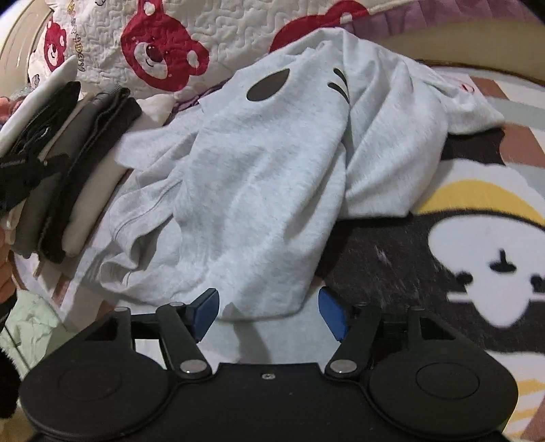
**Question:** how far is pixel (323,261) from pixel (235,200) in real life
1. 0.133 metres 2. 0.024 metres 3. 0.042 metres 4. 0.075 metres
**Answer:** 4.

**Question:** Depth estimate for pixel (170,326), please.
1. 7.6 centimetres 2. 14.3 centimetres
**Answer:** 1.

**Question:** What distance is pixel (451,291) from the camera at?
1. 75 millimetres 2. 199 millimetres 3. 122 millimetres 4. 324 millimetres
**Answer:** 3.

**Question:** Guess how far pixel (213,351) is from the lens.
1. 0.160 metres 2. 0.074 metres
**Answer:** 1.

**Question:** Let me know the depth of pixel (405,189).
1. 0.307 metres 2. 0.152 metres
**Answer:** 2.

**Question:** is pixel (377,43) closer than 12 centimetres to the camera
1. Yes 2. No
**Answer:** 2.

